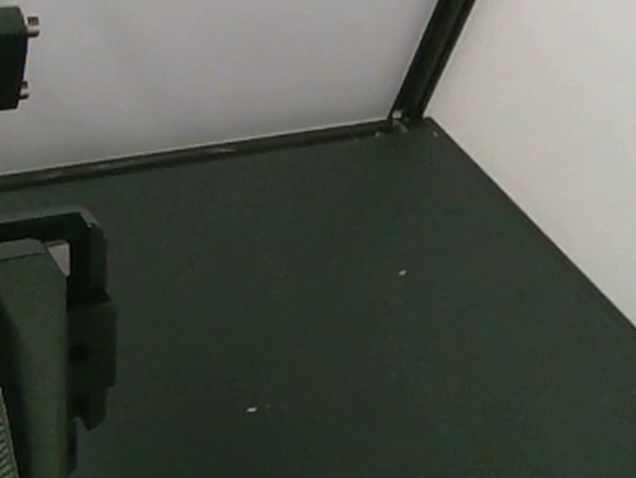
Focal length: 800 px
Depth to point (54, 432), please. Answer in meters.
Point (54, 432) sits about 0.155 metres away.
What's the length of the vector from point (426, 421) to point (419, 61) (meters)?
Somewhere around 0.468 metres.
Quick sanity check: point (419, 61) more than 2 metres out from the camera? (Y/N)
N
How far does point (129, 220) lie from the point of view of this shot (meters)?
Somewhere near 0.712 metres.
